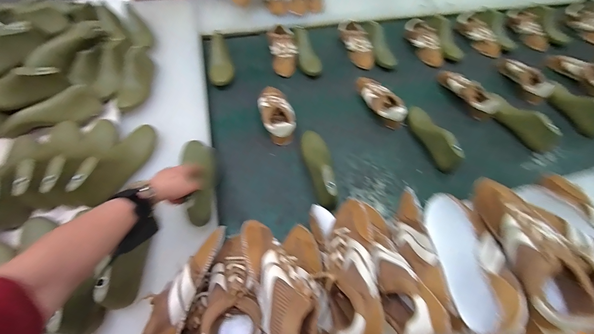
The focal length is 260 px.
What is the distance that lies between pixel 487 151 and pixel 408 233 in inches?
20.64

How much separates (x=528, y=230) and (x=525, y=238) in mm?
18

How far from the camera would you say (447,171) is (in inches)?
27.83

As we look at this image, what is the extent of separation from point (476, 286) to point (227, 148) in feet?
2.04

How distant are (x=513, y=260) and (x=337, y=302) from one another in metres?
0.27

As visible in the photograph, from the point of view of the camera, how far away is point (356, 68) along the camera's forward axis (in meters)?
0.98

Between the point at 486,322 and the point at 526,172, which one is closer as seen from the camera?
the point at 486,322

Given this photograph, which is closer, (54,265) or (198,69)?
(54,265)

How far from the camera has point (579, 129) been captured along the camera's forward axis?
84.3 cm

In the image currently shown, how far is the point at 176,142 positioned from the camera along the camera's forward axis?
78.6 cm

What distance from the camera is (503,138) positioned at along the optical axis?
2.659 ft

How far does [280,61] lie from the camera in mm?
921

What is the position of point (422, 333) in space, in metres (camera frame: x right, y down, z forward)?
(0.171, 0.228, 0.352)

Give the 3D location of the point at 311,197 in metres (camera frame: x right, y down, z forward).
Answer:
(0.038, 0.080, 0.674)

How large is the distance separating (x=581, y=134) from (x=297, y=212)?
970 millimetres

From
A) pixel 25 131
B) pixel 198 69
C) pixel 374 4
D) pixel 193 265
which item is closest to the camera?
pixel 193 265

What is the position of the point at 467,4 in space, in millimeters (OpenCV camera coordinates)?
(793, -757, 1203)

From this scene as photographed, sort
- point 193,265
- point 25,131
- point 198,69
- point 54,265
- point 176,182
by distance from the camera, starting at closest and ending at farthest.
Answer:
1. point 54,265
2. point 193,265
3. point 176,182
4. point 25,131
5. point 198,69

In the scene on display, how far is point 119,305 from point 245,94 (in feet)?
2.19

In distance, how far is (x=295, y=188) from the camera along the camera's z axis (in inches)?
27.40

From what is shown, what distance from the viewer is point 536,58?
1090 millimetres

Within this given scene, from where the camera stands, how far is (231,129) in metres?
0.78

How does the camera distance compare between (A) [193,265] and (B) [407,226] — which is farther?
(B) [407,226]
